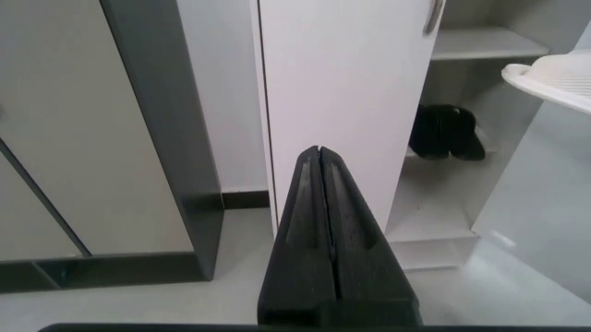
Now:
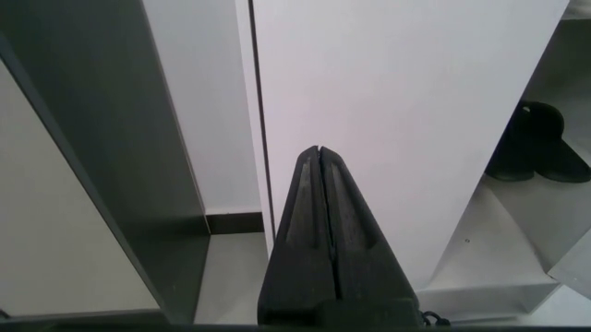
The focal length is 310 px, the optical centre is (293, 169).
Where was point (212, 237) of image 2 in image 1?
[226, 211]
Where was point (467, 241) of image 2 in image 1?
[418, 208]
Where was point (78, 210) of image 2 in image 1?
[155, 174]
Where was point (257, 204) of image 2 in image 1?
[264, 183]
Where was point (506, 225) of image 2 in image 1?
[448, 197]
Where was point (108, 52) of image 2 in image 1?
[172, 75]
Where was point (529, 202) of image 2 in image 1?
[462, 179]
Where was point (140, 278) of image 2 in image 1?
[186, 225]
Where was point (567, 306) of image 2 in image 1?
[493, 258]
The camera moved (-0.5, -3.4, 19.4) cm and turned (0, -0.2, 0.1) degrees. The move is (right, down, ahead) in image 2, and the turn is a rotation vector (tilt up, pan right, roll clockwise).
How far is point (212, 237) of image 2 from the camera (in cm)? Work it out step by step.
In image 1: (226, 211)
Lens distortion: small
With the camera's turn undone = (226, 211) rotated by (0, 0.2, -0.1) degrees = (227, 211)
Parallax in y = 211 - 237 = -26 px
Pixels from centre = 211 - 169 = 42 px
Depth = (focal length · move down - pixels from centre · move ahead) / parallax = (310 · (-3.4) - 42 · 19.4) / (-26) = (-1054 - 814.8) / (-26) = -1868.8 / (-26) = 71.9 cm
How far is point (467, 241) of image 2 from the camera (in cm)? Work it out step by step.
In image 1: (418, 208)
Lens distortion: small
With the camera's turn undone = (418, 208) rotated by (0, 0.2, -0.1) degrees = (419, 208)
Parallax in x = 419 - 467 = -48 px
Pixels from centre = 419 - 293 = 126 px
Depth = (focal length · move right - pixels from centre · move ahead) / parallax = (310 · (-0.5) - 126 · 19.4) / (-48) = (-155 - 2444.4) / (-48) = -2599.4 / (-48) = 54.2 cm
